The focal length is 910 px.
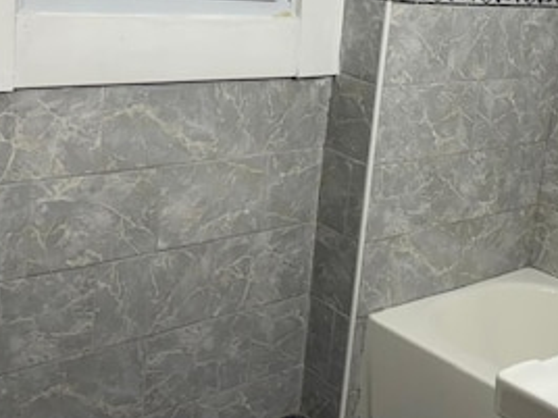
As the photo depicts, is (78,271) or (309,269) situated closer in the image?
(78,271)

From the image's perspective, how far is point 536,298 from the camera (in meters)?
2.71

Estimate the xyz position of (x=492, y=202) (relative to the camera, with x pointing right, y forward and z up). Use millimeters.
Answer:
(624, 2631, 19)

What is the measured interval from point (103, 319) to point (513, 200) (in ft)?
4.23

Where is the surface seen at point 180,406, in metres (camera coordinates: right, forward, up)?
(-0.24, 2.28, -0.48)

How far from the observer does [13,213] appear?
186 centimetres

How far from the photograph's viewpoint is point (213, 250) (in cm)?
221

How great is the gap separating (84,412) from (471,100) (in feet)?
4.11

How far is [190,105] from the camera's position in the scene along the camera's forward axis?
2.04m

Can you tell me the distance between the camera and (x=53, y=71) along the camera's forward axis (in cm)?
181

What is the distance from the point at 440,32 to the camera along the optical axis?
227 cm

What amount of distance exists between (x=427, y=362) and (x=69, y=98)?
1.08 m

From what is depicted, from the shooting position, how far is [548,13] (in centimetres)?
256

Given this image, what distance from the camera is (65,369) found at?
6.71ft

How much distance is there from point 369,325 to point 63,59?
107cm

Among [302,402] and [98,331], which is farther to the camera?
[302,402]

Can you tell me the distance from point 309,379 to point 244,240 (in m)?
0.50

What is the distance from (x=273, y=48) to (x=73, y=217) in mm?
604

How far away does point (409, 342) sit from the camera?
231 centimetres

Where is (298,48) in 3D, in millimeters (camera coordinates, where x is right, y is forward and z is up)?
(48, 2178, 390)

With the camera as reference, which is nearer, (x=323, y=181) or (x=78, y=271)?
(x=78, y=271)
